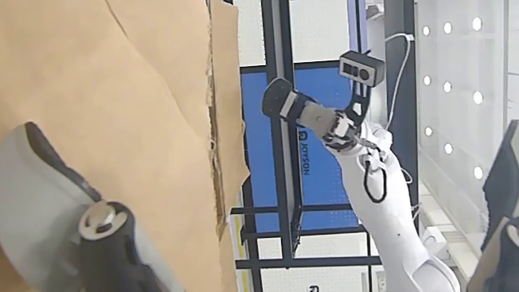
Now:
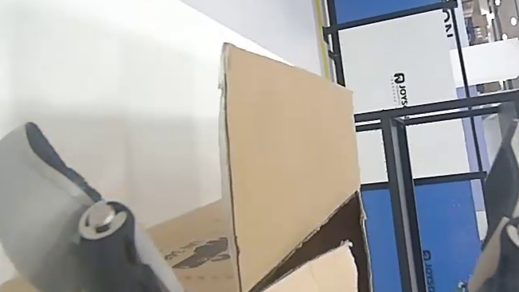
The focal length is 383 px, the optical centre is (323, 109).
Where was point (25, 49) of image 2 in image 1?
out of view
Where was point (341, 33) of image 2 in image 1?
out of view
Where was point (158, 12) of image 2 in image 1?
out of view
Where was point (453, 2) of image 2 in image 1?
out of view
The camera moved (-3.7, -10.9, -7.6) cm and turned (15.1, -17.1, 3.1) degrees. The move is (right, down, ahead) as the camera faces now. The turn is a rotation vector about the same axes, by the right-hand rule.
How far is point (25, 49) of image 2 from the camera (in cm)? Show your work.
Match in image 1: out of view, so can't triangulate
Estimated depth ≈ 25.2 cm
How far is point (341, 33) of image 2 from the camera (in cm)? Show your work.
Match in image 1: out of view, so can't triangulate
Estimated depth ≈ 343.4 cm
